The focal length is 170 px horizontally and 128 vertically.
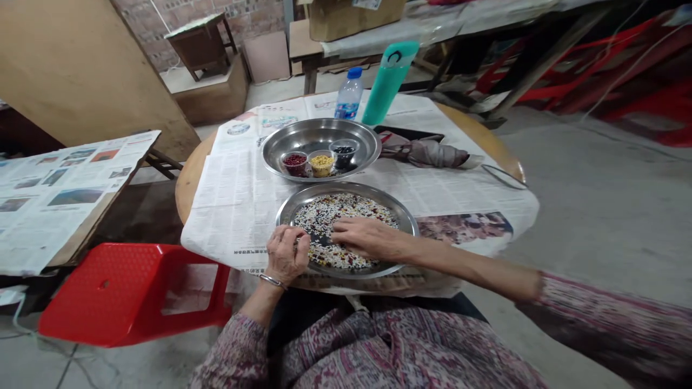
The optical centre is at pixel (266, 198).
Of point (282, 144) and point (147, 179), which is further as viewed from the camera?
point (147, 179)

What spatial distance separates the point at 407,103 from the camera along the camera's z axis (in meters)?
0.541

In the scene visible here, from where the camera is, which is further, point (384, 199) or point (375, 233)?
point (384, 199)

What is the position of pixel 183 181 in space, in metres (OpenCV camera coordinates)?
(-0.271, -0.073, 0.562)

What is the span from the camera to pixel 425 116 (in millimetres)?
490

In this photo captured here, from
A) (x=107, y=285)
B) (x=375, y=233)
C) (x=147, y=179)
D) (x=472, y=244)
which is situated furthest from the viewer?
(x=147, y=179)

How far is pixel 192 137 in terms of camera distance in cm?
133.1

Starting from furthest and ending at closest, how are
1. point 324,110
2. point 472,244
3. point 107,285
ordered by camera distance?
point 324,110 > point 107,285 > point 472,244

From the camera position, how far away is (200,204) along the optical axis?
0.483 metres

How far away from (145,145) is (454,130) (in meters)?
1.199

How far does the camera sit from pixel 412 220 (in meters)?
0.310

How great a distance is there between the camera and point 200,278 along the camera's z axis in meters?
0.890

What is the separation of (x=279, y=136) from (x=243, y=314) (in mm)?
502

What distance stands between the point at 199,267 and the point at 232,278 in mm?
233

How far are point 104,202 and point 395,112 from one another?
3.628 feet

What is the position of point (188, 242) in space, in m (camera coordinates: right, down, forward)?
(-0.188, 0.139, 0.411)

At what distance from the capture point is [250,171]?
0.510 metres

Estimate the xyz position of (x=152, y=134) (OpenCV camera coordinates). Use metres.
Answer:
(-0.636, -0.473, 0.956)

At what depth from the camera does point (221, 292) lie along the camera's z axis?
72.1cm

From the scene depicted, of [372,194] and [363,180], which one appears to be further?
[363,180]

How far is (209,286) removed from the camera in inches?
33.37

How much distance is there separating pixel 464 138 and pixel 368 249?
0.482m

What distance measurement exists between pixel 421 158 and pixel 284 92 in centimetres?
221.8
